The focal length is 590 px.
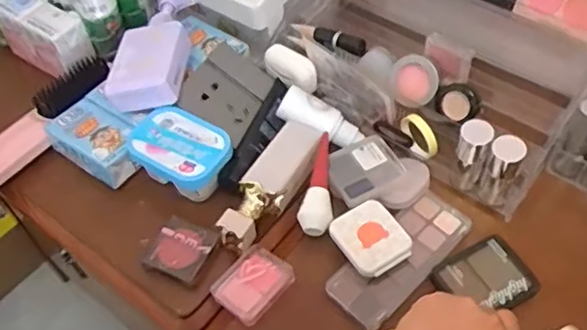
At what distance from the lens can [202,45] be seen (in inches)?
24.35

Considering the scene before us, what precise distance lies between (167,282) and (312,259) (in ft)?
0.399

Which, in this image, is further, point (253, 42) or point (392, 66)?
point (253, 42)

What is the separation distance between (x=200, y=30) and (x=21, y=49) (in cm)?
19.7

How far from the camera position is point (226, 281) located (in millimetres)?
475

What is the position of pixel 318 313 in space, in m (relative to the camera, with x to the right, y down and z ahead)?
(0.020, 0.118, 0.470)

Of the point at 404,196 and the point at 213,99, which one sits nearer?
the point at 404,196

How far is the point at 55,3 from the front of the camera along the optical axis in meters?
0.621

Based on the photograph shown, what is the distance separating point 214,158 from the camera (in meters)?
0.511

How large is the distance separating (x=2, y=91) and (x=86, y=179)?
0.225 m

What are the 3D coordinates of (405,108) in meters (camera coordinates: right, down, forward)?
(0.103, -0.052, 0.543)

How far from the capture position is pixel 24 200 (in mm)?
566

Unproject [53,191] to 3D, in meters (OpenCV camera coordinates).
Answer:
(-0.236, 0.026, 0.582)

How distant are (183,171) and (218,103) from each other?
98mm

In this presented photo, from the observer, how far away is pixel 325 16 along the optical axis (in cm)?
66.5

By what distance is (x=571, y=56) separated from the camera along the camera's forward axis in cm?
54.9

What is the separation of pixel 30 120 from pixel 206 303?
260mm

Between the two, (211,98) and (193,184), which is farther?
(211,98)

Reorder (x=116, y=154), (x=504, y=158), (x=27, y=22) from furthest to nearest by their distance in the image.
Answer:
(x=27, y=22)
(x=116, y=154)
(x=504, y=158)

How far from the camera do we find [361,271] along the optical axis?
46.4 centimetres

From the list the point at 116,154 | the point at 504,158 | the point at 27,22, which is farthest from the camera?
the point at 27,22

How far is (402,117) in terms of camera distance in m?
0.544

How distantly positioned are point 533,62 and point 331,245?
0.887 ft
